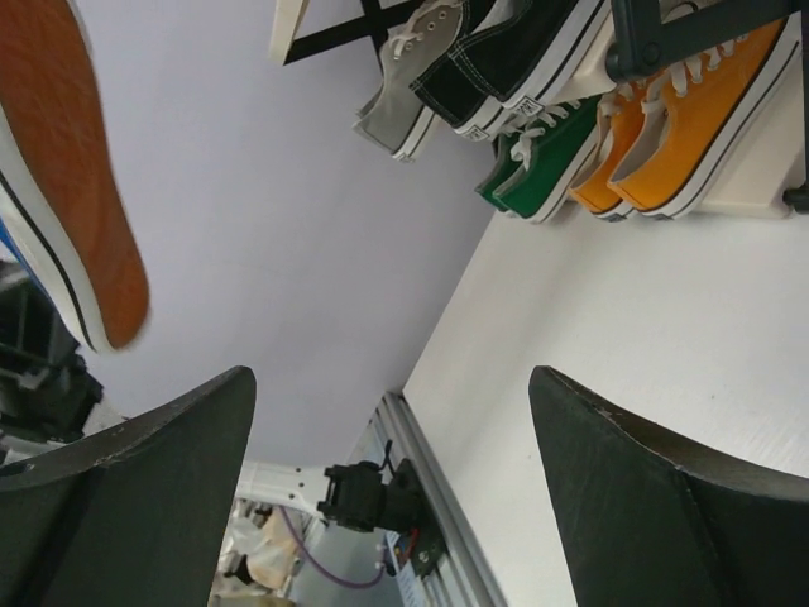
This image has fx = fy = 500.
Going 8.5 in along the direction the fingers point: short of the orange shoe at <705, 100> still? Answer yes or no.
yes

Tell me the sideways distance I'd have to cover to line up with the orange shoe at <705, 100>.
10.7 in right

